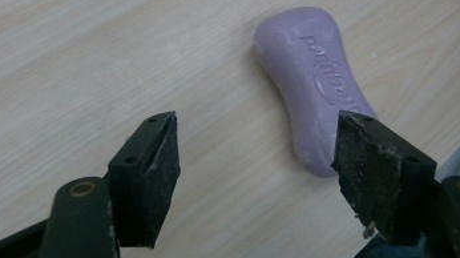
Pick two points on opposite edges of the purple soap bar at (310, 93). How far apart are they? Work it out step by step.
Physical size ~ 4.1 cm
Edges: (285, 103), (353, 76)
Size in pixels = sqrt((353 - 285)**2 + (103 - 76)**2) = 73 px
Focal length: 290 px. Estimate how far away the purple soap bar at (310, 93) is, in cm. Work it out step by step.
Distance = focal length * physical size / size in pixels = 290 * 4.1 / 73 = 16.3 cm
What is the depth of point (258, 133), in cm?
16.8
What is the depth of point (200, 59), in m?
0.169
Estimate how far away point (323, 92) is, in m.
0.155
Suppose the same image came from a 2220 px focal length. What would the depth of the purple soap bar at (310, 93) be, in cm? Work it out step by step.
Distance = focal length * physical size / size in pixels = 2220 * 4.1 / 73 = 124.7 cm
